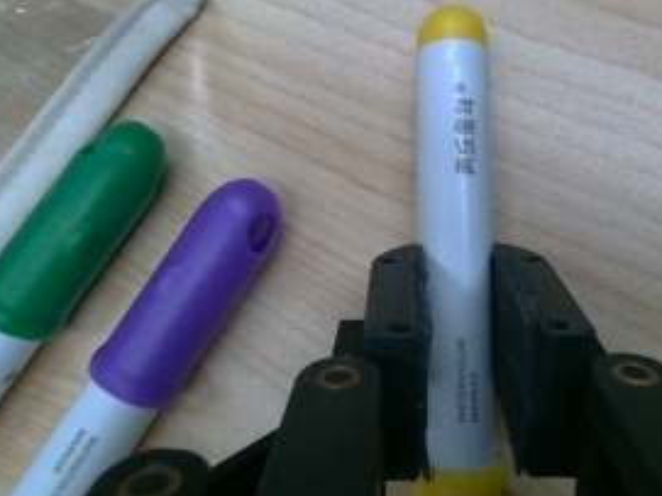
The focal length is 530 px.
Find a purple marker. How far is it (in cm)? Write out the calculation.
Location: (145, 360)
Edge pixels: (100, 347), (172, 398)
Size in pixels = sqrt((172 - 100)**2 + (398 - 347)**2) = 88 px
True size ~ 1.7 cm
Distance = focal length * true size / size in pixels = 530 * 1.7 / 88 = 10.2 cm
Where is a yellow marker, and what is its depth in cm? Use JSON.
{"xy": [460, 494], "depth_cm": 8.2}
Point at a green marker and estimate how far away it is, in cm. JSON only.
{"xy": [32, 284], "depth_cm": 10.0}
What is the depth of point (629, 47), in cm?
11.8
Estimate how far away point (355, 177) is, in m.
0.116
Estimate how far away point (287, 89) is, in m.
0.119
